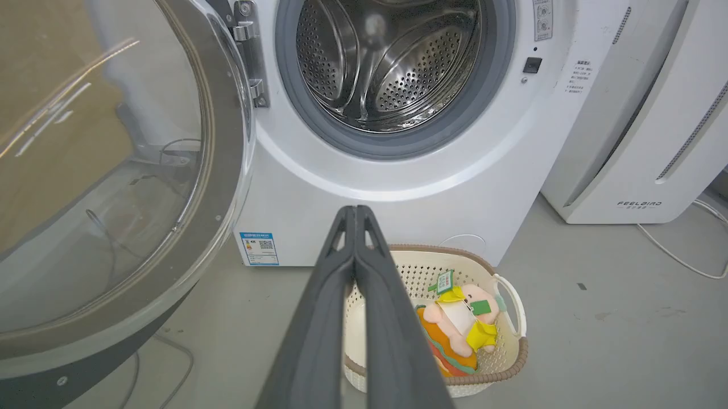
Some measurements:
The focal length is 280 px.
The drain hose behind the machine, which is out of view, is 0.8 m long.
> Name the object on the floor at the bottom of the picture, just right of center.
It is a cream perforated basket with a brown rim, holding colorful soft toys.
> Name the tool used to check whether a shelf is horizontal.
A spirit level
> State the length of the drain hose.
0.8 m
> What is the depth value of the spot at pixel column 524, row 125, in millimeters?
Approximately 447 millimetres.
> Checking: how far is the cream perforated basket located at column 505, row 346 from my camera right now, in millimeters?
Approximately 431 millimetres.
> Compute the depth of the spot at pixel column 658, row 268 in camera coordinates. [millimeters]
Approximately 703 millimetres.
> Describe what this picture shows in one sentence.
A gripper points toward a white front-loading washing machine with its door open, with a basket of colorful soft toys on the grey floor in front of it and another white appliance to the right.
> How far is the white washing machine located at column 398, row 188 from me, looking through this camera, in millimeters?
Approximately 531 millimetres.
